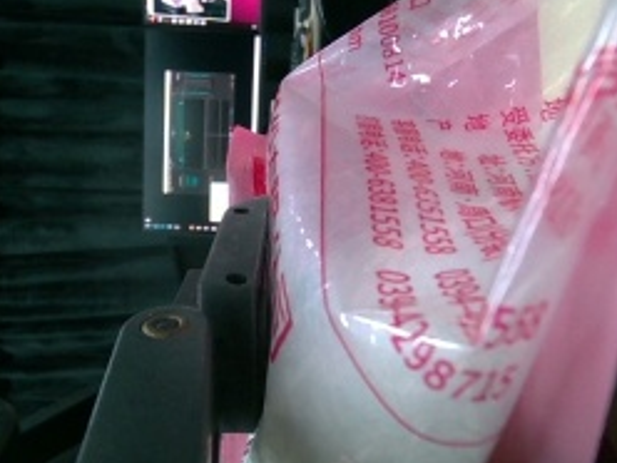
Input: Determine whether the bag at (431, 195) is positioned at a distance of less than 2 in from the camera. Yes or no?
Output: no
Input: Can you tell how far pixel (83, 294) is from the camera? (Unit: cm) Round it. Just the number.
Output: 219
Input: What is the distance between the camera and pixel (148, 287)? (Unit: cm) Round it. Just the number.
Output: 218
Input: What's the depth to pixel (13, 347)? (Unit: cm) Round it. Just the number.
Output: 222
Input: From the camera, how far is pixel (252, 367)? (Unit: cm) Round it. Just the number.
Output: 8
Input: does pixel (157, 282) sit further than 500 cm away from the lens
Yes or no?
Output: no
